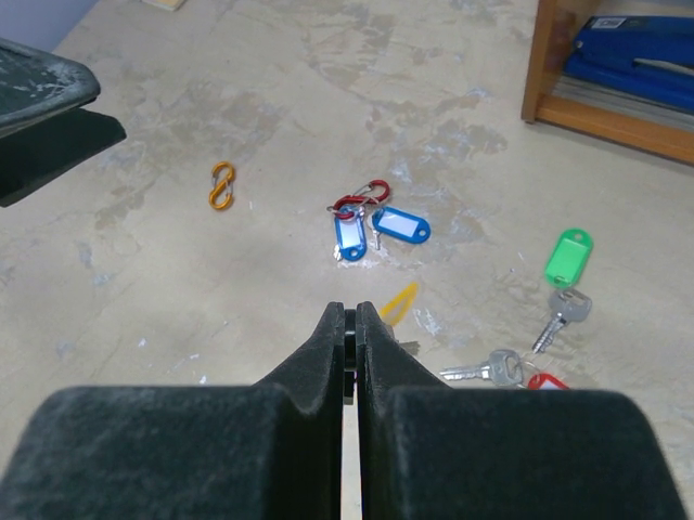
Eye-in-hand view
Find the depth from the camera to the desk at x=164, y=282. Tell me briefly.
Looks like 38.1 centimeters.
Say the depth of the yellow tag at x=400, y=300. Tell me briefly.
Roughly 32.2 centimeters from the viewpoint.
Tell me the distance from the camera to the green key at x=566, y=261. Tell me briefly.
It's roughly 30.0 centimeters from the lens.
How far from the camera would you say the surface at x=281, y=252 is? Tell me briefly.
It's about 36.2 centimeters away.
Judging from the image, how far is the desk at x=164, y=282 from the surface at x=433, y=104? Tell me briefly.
About 29.0 centimeters.
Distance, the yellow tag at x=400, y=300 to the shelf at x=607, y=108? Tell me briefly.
Close to 22.5 centimeters.
